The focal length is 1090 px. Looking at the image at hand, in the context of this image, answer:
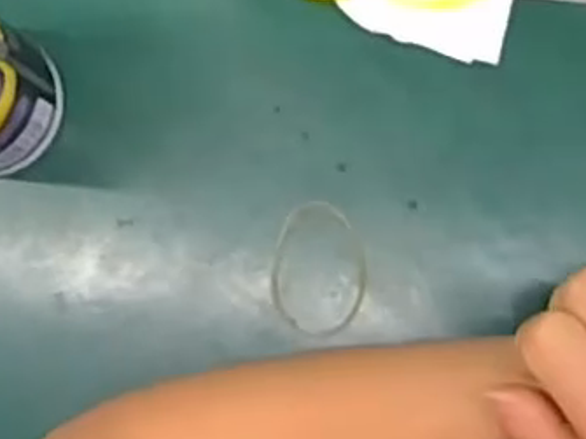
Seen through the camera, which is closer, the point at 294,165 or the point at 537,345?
the point at 537,345

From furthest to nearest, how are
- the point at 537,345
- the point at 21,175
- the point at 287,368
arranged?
the point at 21,175, the point at 287,368, the point at 537,345

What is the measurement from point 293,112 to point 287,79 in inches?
0.60

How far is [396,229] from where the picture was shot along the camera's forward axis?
0.462m

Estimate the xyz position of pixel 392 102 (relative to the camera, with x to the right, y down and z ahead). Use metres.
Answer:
(0.043, -0.050, 0.467)

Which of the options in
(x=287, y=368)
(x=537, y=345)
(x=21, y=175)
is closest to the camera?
(x=537, y=345)

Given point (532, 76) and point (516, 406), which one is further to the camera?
point (532, 76)

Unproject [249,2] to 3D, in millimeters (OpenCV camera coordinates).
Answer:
(-19, -96, 486)

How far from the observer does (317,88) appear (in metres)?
0.475

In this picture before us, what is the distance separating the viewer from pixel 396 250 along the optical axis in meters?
0.462

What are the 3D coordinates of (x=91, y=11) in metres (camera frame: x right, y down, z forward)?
(-0.090, -0.093, 0.494)

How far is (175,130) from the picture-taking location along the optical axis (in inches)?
19.09

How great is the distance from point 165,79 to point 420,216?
0.129 m

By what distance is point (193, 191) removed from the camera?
48.0cm

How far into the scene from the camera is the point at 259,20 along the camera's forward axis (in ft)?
1.588

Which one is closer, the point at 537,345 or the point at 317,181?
the point at 537,345

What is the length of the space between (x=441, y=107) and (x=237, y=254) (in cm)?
10.8

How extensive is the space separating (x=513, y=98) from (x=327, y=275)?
0.358ft

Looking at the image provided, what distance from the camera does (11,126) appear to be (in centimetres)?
45.3

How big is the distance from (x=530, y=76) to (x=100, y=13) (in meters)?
0.193

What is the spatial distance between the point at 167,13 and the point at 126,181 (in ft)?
0.254

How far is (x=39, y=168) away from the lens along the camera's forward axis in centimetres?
49.0

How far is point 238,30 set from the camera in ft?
1.593
